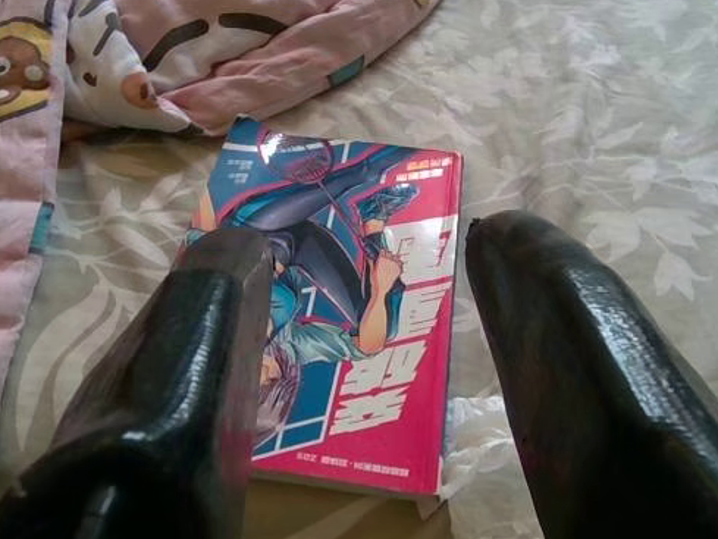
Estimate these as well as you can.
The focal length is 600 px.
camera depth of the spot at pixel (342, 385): 26.8 centimetres
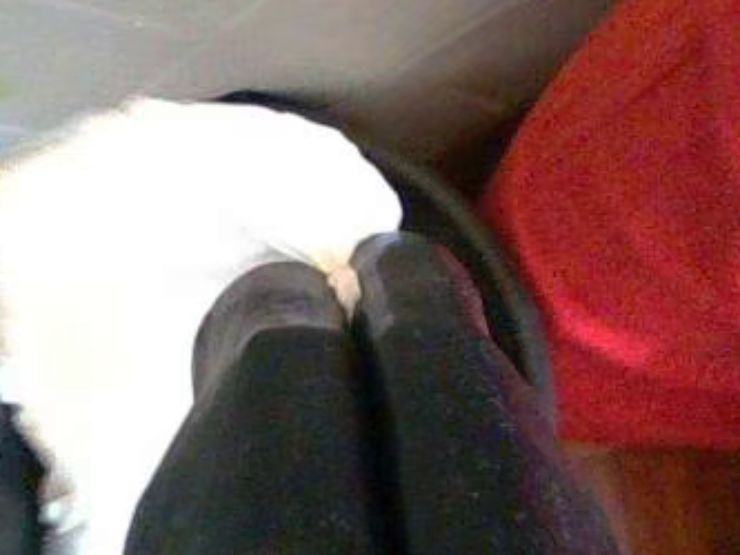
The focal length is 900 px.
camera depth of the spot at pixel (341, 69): 41.8 centimetres
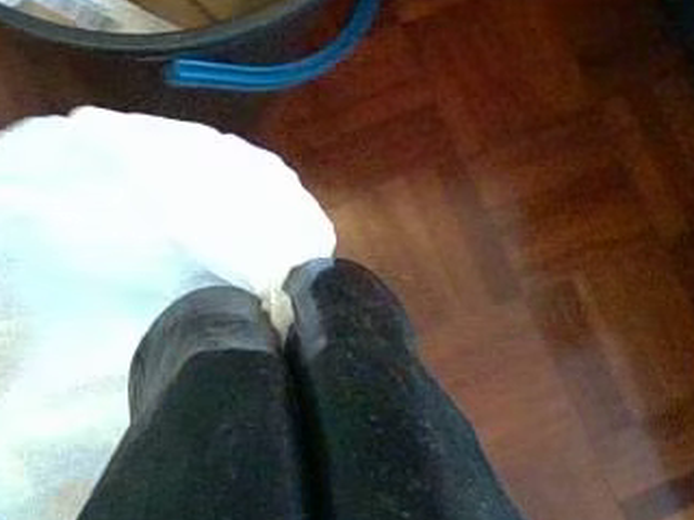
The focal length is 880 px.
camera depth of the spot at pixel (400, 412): 6.6 centimetres
